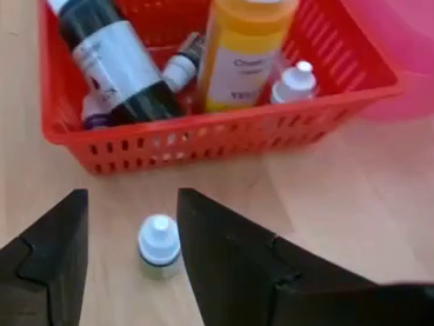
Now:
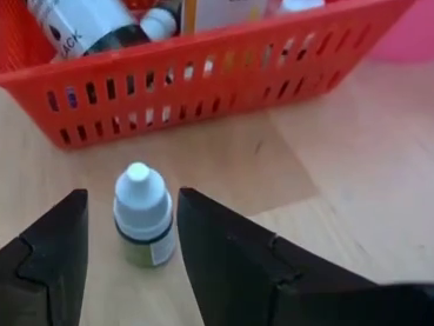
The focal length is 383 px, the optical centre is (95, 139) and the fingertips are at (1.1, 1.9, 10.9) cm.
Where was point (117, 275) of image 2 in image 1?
[132, 283]
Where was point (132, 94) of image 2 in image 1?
[155, 146]
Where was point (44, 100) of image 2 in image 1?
[87, 149]
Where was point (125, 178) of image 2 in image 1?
[149, 226]
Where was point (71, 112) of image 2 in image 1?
[106, 155]
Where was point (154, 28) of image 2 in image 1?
[176, 72]
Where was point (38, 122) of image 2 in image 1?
[80, 162]
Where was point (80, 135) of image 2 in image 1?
[111, 168]
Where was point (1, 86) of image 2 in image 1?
[59, 144]
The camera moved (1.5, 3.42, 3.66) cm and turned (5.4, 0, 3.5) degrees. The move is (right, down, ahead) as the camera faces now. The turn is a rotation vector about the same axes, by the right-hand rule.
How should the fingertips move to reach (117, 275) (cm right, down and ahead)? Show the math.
Match in image 1: (132, 283)
Lens distortion: small
Corrected for the turn = (132, 283) rotated by (-5.4, 0, -3.5) degrees = (144, 323)
Parallax in y = 323 - 275 = 48 px
Pixels from centre = 323 - 139 = 184 px
Depth = (focal length × move down - pixels from centre × move ahead) / parallax = (383 × 3.42 - 184 × 3.66) / 48 = (1309.86 - 673.44) / 48 = 636.42 / 48 = 13.3 cm
Right of the camera = (x - centre x) × depth / focal length = (117 - 95) × 13.3 / 383 = 0.8 cm
Down from the camera = (y - centre y) × depth / focal length = (275 - 139) × 13.3 / 383 = 4.7 cm
From the fingertips = (right, down, depth) - fingertips = (0.8, 4.7, 13.3) - (1.1, 1.9, 10.9) = (-0.3, 2.8, 2.4) cm
Between the fingers? no
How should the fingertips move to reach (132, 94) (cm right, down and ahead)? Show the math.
Match in image 1: (155, 146)
Lens distortion: small
Corrected for the turn = (155, 146) rotated by (-5.4, 0, -3.5) degrees = (157, 179)
Parallax in y = 179 - 94 = 85 px
Pixels from centre = 179 - 139 = 40 px
Depth = (focal length × move down - pixels from centre × move ahead) / parallax = (383 × 3.42 - 40 × 3.66) / 85 = (1309.86 - 146.4) / 85 = 1163.46 / 85 = 13.7 cm
Right of the camera = (x - centre x) × depth / focal length = (132 - 95) × 13.7 / 383 = 1.3 cm
Down from the camera = (y - centre y) × depth / focal length = (94 - 139) × 13.7 / 383 = -1.6 cm
From the fingertips = (right, down, depth) - fingertips = (1.3, -1.6, 13.7) - (1.1, 1.9, 10.9) = (0.2, -3.5, 2.8) cm
Between the fingers? no
